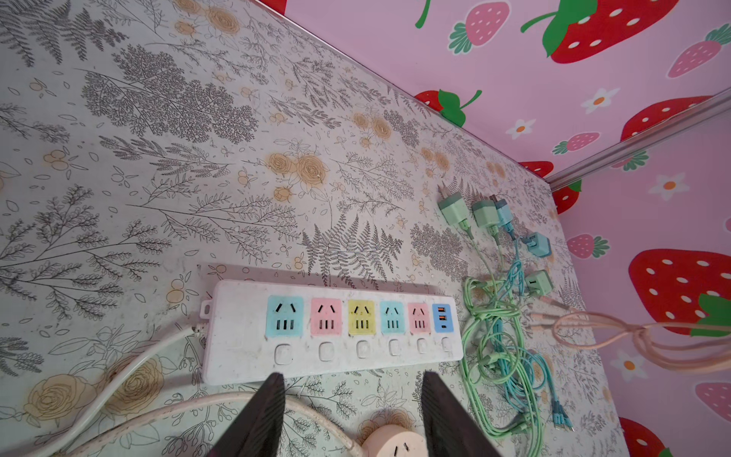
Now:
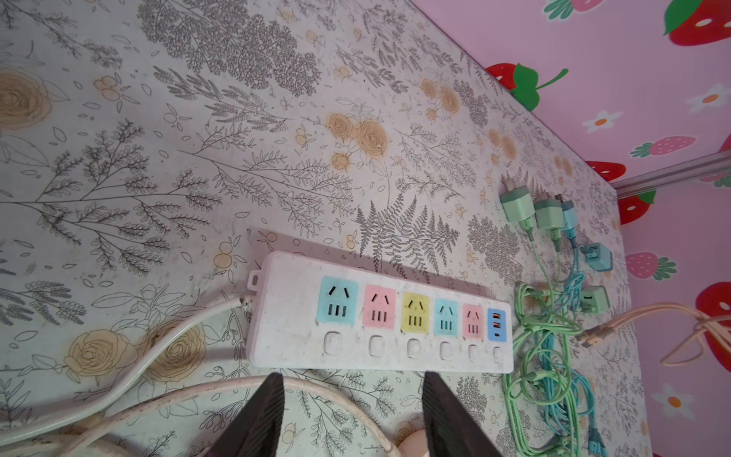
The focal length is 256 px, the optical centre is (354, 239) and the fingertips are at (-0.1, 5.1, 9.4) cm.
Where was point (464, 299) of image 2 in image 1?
[408, 298]
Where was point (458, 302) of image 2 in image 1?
[402, 302]
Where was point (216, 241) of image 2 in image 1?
[168, 280]
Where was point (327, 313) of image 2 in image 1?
[275, 328]
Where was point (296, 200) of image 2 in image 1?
[242, 233]
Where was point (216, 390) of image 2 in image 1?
[173, 412]
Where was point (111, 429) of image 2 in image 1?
out of view
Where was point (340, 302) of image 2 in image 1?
[287, 317]
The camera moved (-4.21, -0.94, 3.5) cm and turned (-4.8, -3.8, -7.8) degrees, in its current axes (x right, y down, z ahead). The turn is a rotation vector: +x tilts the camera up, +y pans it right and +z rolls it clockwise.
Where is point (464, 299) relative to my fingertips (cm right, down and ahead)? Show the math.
In image 1: (408, 298)
Lens distortion: small
Corrected for the turn = (408, 298) rotated by (4.8, 3.8, 7.8) degrees = (418, 284)
Parallax in x = 418 − 464 = -46 px
Pixels from centre = 418 − 354 = 64 px
Depth = (focal length × move right − pixels from centre × move ahead) ÷ parallax = (256 × (-4.21) − 64 × 3.5) ÷ (-46) = (-1077.76 − 224) ÷ (-46) = -1301.76 ÷ (-46) = 28.3 cm
Right of the camera ≈ 12.2 cm
Down from the camera ≈ 6.2 cm
From the fingertips = (right, down, depth) − fingertips = (12.2, 6.2, 28.3) − (-0.1, 5.1, 9.4) = (12.3, 1.1, 18.9) cm
Between the fingers? no
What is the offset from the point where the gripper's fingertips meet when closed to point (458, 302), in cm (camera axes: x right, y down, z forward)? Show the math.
In image 1: (402, 302)
Lens distortion: small
Corrected for the turn = (402, 302) rotated by (4.8, 3.8, 7.8) degrees = (411, 287)
Parallax in x = 411 − 458 = -47 px
Pixels from centre = 411 − 354 = 57 px
Depth = (focal length × move right − pixels from centre × move ahead) ÷ parallax = (256 × (-4.21) − 57 × 3.5) ÷ (-47) = (-1077.76 − 199.5) ÷ (-47) = -1277.26 ÷ (-47) = 27.2 cm
Right of the camera ≈ 11.1 cm
Down from the camera ≈ 6.2 cm
From the fingertips = (right, down, depth) − fingertips = (11.1, 6.2, 27.2) − (-0.1, 5.1, 9.4) = (11.2, 1.1, 17.8) cm
Between the fingers? no
